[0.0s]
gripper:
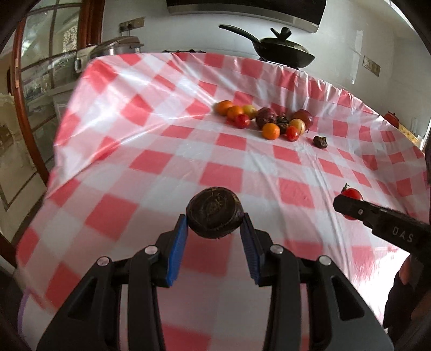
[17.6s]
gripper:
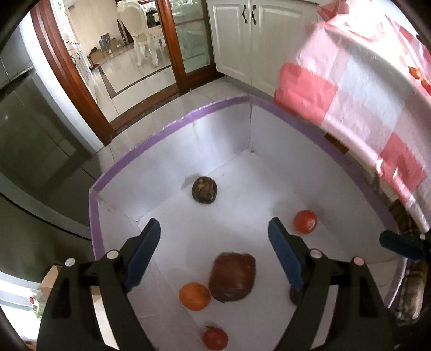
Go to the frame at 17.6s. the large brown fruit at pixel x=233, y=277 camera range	16.4 centimeters
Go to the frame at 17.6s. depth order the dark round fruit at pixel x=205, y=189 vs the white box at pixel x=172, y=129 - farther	the dark round fruit
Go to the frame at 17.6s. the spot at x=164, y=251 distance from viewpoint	22.0 centimeters
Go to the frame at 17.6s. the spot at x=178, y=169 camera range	23.7 centimeters
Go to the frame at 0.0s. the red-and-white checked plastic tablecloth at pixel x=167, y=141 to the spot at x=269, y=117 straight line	23.8 centimeters
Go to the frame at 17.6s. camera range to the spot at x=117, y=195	18.7 centimeters
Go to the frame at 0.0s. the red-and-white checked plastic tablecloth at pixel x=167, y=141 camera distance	30.3 centimeters
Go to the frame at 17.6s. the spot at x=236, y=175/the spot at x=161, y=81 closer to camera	the spot at x=236, y=175
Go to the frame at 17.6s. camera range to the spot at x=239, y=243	21.8 centimeters
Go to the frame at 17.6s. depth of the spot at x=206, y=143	23.6 centimeters
